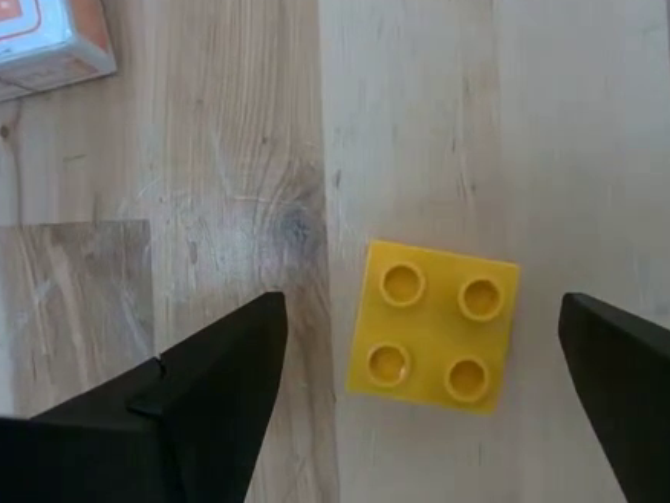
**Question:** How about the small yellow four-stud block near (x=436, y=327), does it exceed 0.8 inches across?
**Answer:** yes

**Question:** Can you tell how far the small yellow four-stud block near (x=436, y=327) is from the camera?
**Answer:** Looks like 101 millimeters.

